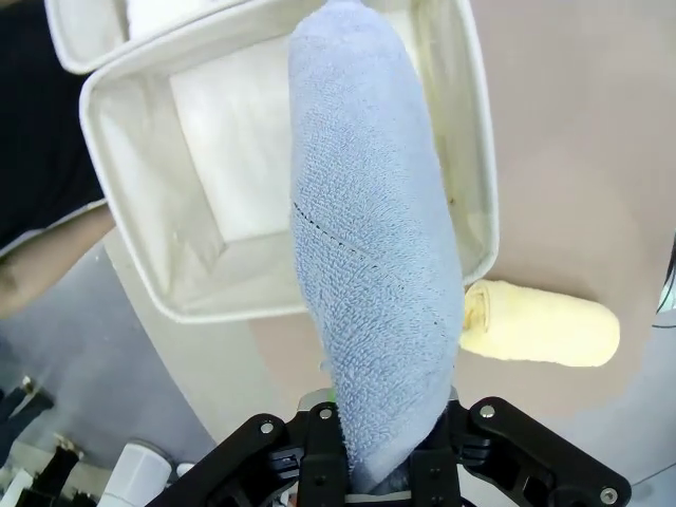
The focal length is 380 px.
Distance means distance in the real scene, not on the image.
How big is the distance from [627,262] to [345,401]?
1.569ft

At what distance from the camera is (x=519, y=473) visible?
0.283ft

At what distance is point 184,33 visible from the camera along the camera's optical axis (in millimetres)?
203

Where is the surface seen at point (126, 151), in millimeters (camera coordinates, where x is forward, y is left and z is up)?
(278, 174, 88)

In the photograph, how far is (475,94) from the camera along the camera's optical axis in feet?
0.690

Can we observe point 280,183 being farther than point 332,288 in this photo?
Yes

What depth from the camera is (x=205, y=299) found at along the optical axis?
333mm

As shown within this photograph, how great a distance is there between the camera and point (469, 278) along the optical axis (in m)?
0.268

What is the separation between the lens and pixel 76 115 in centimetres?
35.1

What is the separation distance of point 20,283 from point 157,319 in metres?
1.398

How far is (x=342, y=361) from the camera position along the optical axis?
0.106 metres

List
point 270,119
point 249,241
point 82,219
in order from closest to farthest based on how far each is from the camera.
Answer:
1. point 270,119
2. point 249,241
3. point 82,219

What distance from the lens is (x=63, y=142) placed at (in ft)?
1.137

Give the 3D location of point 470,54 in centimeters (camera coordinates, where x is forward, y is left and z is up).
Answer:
(19.6, -8.0, 12.1)

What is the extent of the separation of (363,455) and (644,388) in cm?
248.8

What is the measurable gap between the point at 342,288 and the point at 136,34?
30.1 cm

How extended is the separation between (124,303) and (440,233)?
6.219ft

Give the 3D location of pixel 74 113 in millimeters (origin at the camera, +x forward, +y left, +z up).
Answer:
(347, 301, 166)

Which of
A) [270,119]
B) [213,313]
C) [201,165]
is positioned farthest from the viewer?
[201,165]

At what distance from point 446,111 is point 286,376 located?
409 mm

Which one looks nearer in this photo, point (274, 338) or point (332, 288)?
point (332, 288)

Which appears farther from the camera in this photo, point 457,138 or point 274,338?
point 274,338

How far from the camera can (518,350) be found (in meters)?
0.384
